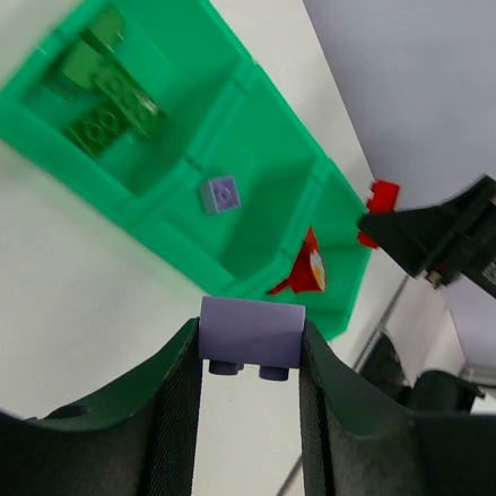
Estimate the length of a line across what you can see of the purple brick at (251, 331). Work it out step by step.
Physical span ≈ 2.0 cm
Endpoints: (248, 364), (255, 300)
Span in pixels = sqrt((255 - 248)^2 + (364 - 300)^2) = 64 px
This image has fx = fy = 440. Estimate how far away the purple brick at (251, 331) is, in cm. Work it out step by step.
Depth = focal length * physical span / span in pixels = 440 * 2.0 / 64 = 13.8 cm
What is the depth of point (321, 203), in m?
0.503
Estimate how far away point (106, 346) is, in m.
0.362
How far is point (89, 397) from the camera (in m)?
0.085
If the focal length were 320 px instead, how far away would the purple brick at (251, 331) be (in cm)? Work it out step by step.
Depth = focal length * physical span / span in pixels = 320 * 2.0 / 64 = 10.0 cm
